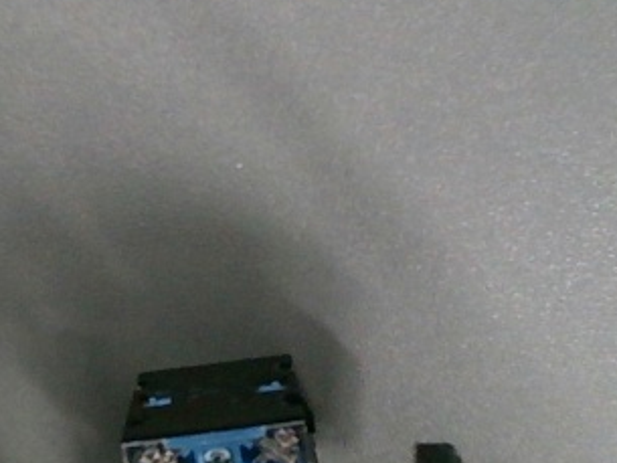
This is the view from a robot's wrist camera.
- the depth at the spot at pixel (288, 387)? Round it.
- 15 cm
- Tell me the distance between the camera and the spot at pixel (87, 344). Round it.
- 16 cm
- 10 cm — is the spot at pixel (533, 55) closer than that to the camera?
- no
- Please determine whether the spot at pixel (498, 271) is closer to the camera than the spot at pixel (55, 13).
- no
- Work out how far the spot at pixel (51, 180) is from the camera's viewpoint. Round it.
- 15 cm
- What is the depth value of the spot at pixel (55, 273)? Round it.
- 15 cm
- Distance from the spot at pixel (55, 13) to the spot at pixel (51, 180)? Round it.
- 3 cm
